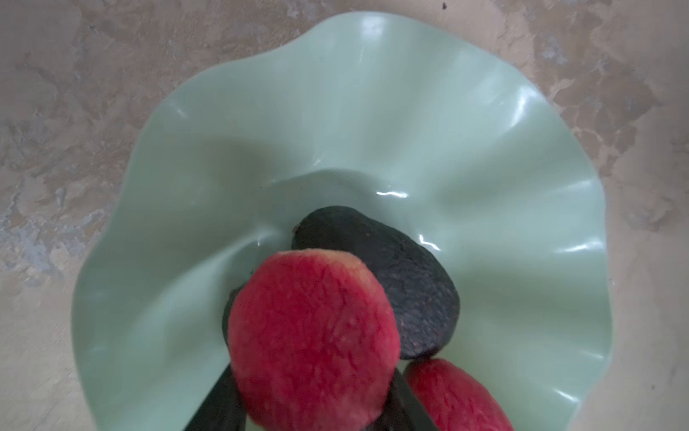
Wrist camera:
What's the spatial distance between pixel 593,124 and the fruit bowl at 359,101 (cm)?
19.1 centimeters

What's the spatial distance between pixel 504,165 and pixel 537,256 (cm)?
5.0 centimeters

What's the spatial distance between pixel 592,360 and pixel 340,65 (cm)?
17.1 centimeters

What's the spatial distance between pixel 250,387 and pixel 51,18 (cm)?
19.1 centimeters

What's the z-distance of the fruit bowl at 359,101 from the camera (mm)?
128 millimeters

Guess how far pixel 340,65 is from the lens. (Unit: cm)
11.1 centimeters

